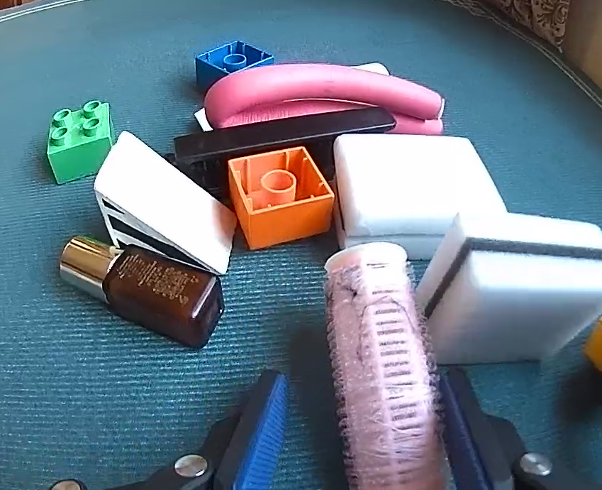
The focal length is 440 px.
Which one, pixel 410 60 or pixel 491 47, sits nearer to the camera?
pixel 410 60

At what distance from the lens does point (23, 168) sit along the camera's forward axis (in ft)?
0.627

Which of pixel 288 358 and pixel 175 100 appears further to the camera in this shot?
pixel 175 100

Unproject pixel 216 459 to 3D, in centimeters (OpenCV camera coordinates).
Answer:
(-1.8, 4.3, 8.0)

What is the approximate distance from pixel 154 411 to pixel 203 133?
106 millimetres

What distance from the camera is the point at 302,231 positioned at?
0.162 meters

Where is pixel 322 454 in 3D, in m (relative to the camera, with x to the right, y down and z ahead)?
(0.005, 0.060, 0.115)

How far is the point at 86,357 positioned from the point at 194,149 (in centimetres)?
8.6

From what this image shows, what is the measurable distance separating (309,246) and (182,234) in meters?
0.049

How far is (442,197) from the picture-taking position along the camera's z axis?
0.495 feet

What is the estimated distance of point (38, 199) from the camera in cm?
17.7

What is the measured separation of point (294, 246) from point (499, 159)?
129 mm

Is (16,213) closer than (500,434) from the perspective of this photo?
No

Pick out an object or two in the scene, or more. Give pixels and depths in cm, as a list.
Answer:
- blue brick (233, 60): 22.8 cm
- orange brick (281, 199): 15.8 cm
- pink foam rod (320, 89): 17.5 cm
- brown bottle (150, 291): 12.8 cm
- pink hair roller (384, 376): 10.2 cm
- green brick (81, 140): 17.7 cm

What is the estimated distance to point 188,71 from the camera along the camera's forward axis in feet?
0.846

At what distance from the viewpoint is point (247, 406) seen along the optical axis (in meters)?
0.099

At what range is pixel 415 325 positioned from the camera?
109 mm

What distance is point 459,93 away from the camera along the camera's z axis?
0.264 meters
